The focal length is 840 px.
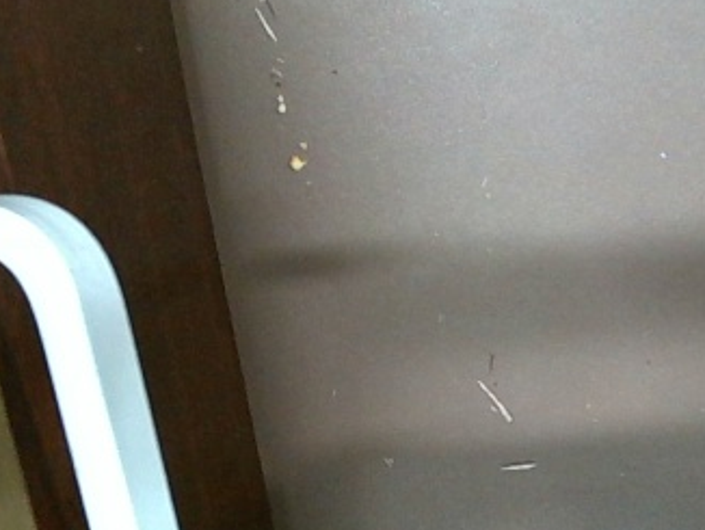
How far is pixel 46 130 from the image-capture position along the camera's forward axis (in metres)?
0.195

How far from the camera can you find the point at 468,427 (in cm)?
27.7

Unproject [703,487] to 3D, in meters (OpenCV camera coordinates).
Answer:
(0.113, 0.072, 0.260)

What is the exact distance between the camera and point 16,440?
161 mm

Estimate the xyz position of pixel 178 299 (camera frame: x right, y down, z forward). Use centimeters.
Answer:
(-4.9, 1.0, 24.9)

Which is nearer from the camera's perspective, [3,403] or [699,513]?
[3,403]

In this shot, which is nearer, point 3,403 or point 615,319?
point 3,403

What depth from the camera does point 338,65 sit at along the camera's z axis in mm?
264

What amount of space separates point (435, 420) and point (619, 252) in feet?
0.271

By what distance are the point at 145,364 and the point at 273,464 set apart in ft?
0.294

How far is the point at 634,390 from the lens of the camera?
0.853 ft

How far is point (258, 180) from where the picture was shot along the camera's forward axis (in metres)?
0.278

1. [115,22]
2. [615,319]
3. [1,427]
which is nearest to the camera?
[1,427]

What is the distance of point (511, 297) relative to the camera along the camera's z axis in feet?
0.867

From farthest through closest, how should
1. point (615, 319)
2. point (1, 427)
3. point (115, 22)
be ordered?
point (615, 319)
point (115, 22)
point (1, 427)

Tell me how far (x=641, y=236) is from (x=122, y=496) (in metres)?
0.175

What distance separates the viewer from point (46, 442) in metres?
0.167

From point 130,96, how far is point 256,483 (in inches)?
5.15

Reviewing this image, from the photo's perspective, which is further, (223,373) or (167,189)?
(223,373)

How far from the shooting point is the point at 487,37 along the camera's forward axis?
9.84 inches

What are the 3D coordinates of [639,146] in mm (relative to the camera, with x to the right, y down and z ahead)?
(87, -36, 244)

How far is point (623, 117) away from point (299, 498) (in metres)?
0.169

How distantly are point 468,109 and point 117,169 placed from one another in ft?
0.340
